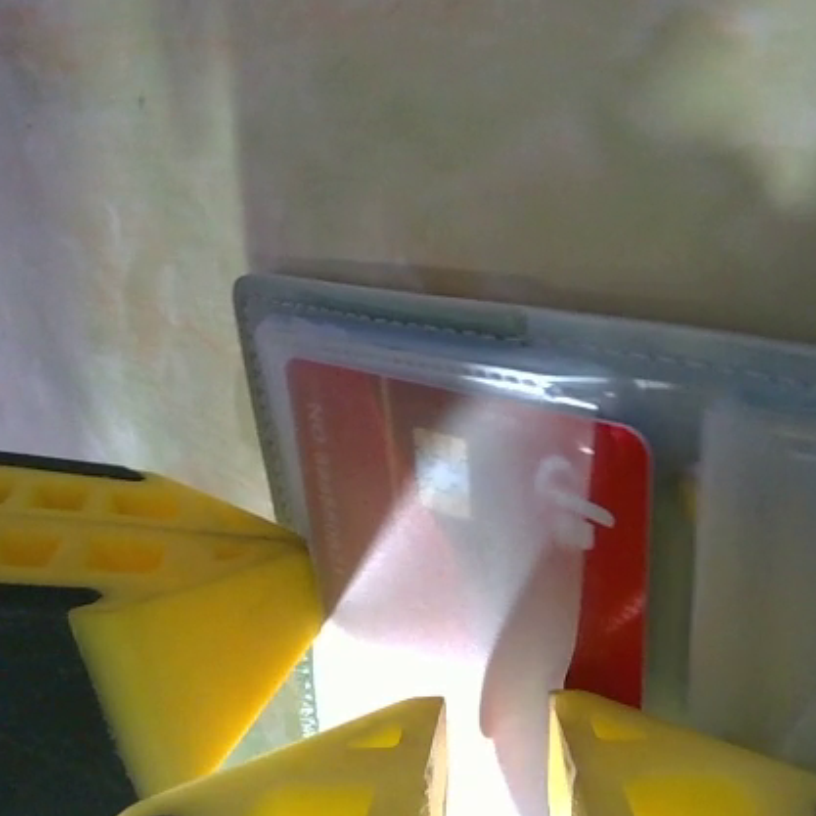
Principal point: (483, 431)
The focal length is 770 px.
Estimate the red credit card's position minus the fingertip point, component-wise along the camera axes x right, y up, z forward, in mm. (-2, 32, -4)
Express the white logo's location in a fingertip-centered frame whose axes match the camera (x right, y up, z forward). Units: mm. (6, 31, -11)
